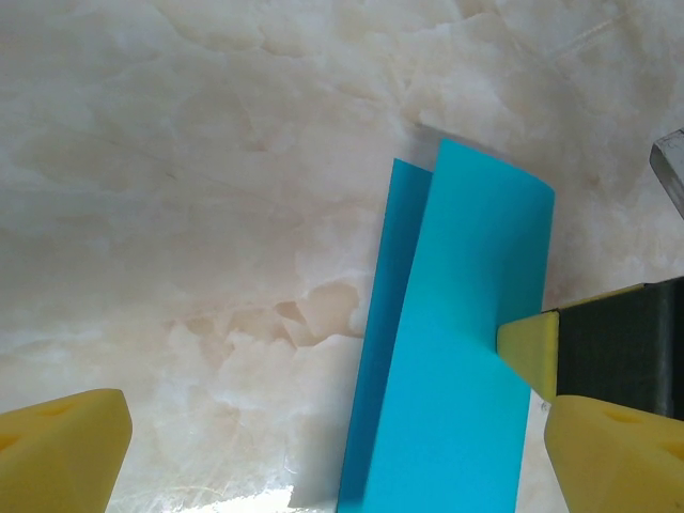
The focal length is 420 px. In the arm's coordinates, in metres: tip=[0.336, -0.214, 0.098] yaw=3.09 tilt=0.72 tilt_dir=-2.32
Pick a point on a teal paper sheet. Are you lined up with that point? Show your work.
Teal paper sheet: at (461, 353)
Spot straight below the gripper: (233, 359)
Error right in the picture: about 0.097 m
Error up in the picture: about -0.001 m
Picture right, in the arm's axes = (cos(yaw), sin(yaw)) = (cos(3.09), sin(3.09)) = (-0.999, 0.052)
Picture up, in the arm's axes = (-sin(yaw), cos(yaw)) = (-0.052, -0.999)
Move = error right * picture right + error up * picture up = 0.097 * (-0.999, 0.052) + (-0.001) * (-0.052, -0.999) = (-0.097, 0.006) m
Target = tip + move = (0.336, -0.214) + (-0.097, 0.006) = (0.239, -0.208) m
Length of the move = sqrt((-0.097)^2 + 0.006^2) = 0.097 m
Lined up (within 0.02 m)? 0.097 >= 0.02, so no
